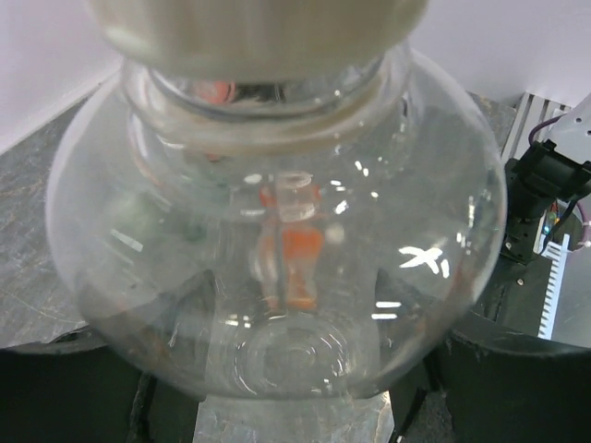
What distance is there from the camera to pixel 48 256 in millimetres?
487

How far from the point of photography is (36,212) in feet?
1.72

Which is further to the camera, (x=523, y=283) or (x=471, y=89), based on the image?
(x=471, y=89)

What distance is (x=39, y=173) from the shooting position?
56.4 centimetres

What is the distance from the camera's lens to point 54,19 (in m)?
0.59

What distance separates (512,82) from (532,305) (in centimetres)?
47.0

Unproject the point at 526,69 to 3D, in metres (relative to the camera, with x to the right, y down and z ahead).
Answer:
(0.433, -0.293, 0.685)

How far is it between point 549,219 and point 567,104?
30.8 centimetres

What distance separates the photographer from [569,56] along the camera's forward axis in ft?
2.09

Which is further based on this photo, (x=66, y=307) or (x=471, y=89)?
(x=471, y=89)

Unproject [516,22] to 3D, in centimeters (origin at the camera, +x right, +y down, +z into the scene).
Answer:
(38.0, -35.3, 63.0)

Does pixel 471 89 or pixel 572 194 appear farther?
pixel 471 89

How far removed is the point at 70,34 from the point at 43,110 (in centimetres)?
13.9

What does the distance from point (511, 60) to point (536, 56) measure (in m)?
0.04

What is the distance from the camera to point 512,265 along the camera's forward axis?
1.652 ft

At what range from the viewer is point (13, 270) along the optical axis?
0.47 metres

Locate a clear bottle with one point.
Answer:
[277, 268]

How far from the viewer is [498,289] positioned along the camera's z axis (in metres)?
0.48
